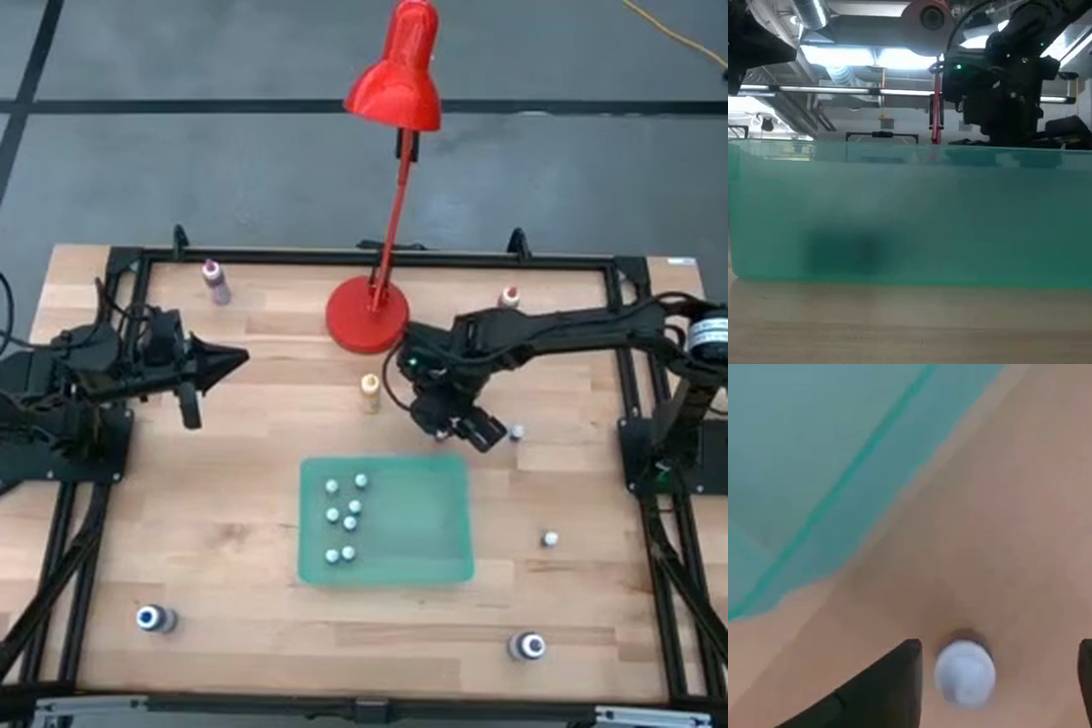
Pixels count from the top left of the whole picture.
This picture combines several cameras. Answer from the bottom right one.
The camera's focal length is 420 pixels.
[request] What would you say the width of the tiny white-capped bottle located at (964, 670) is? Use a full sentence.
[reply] From the image, the width of the tiny white-capped bottle located at (964, 670) is estimated at 1.9 cm.
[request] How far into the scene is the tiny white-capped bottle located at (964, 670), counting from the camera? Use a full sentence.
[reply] The camera is separated from the tiny white-capped bottle located at (964, 670) by 12.3 cm.
